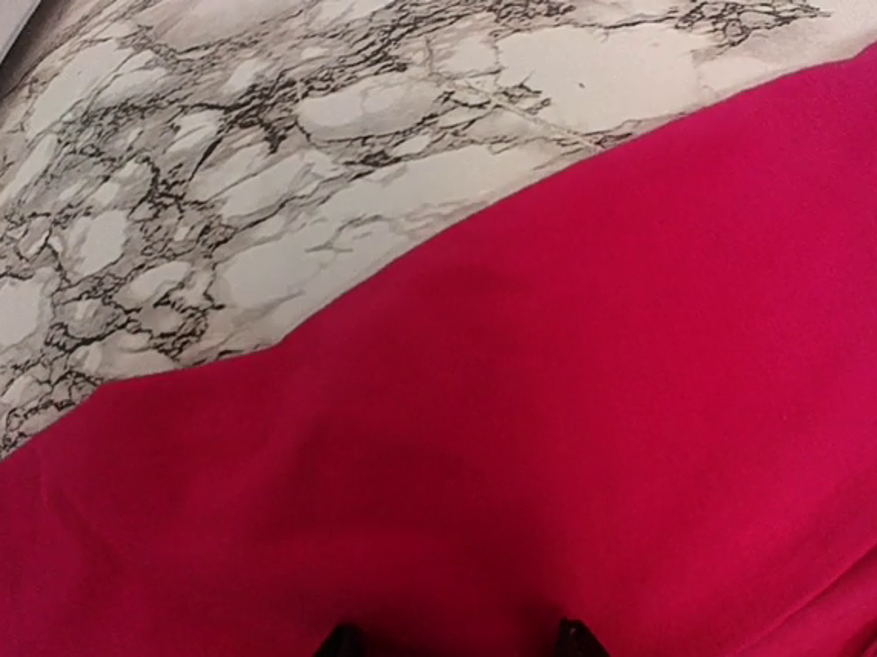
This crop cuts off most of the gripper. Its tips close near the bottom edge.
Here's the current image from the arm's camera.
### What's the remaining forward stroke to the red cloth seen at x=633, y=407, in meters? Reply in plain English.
Looking down the gripper's axis, the fingertips are behind the red cloth seen at x=633, y=407 by 0.025 meters.

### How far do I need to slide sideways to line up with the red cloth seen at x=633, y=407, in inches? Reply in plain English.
The lateral shift required before the jaws line up with the red cloth seen at x=633, y=407 is 1.4 inches to the right.

